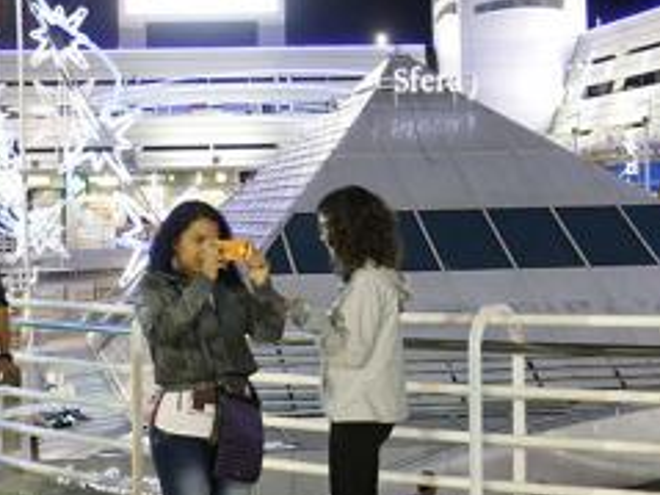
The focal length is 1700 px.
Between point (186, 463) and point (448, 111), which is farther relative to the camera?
point (448, 111)

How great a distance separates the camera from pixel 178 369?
5.95m

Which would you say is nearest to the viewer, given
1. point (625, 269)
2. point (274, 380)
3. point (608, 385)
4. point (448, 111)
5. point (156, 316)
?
point (156, 316)

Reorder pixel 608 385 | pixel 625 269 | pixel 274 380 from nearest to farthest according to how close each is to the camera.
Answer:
pixel 274 380 < pixel 608 385 < pixel 625 269

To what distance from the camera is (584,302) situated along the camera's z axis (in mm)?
25139

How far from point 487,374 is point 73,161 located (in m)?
17.7

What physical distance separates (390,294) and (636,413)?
546 inches

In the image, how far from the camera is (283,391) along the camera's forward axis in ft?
70.8

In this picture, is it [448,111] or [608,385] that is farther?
[448,111]

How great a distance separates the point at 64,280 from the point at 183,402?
32.9 metres

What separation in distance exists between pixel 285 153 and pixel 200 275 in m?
28.6

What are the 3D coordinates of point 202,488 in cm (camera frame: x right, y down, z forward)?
(-45, 85, 608)

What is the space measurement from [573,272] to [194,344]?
20.6m

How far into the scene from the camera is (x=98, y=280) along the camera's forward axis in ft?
126

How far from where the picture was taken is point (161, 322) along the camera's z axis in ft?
19.4

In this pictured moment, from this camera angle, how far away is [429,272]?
1009 inches

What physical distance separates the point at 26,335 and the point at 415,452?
5.80 metres

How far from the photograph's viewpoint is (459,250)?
26.3m

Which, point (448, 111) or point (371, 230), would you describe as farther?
point (448, 111)

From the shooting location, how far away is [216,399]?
5.99m

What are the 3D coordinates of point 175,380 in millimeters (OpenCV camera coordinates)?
(-541, 462, 5952)

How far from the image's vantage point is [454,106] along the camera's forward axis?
3139 centimetres

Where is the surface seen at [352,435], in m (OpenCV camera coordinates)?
(0.08, 0.70, 6.42)
